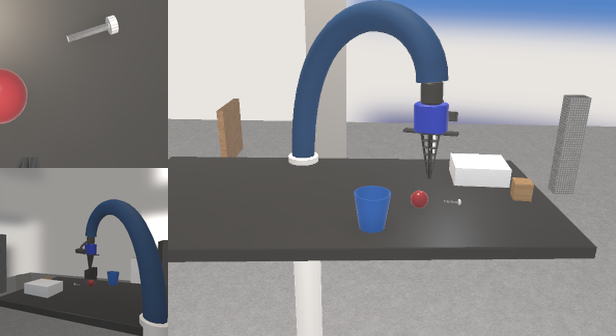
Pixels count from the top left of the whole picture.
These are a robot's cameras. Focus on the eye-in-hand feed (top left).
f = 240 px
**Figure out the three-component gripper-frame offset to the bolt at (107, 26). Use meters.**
The fingertips need to go 0.057 metres to the right, 0.071 metres up and 0.077 metres forward.

